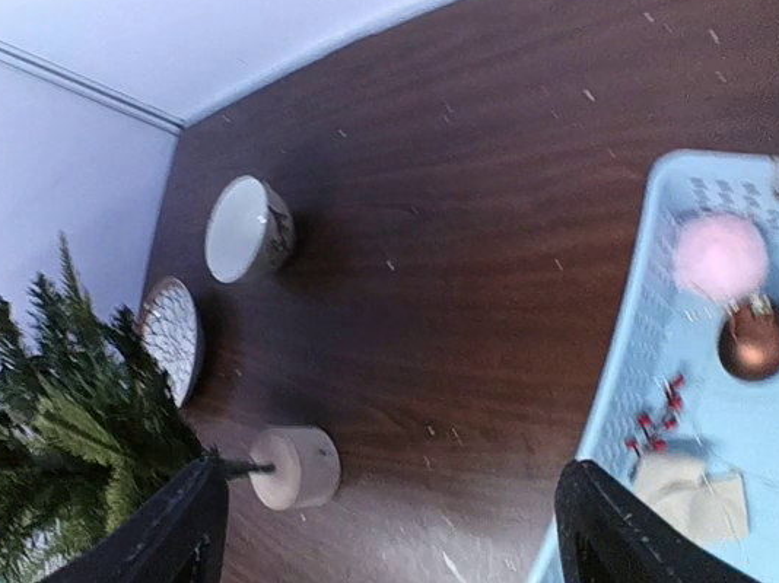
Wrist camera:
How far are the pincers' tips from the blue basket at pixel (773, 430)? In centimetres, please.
25.9 cm
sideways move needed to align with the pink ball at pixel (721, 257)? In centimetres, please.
right: 18.3 cm
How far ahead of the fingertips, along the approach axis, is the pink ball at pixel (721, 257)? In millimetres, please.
141 mm
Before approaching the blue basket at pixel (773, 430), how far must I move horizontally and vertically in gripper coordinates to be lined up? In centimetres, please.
right: 22.4 cm and down: 10.2 cm
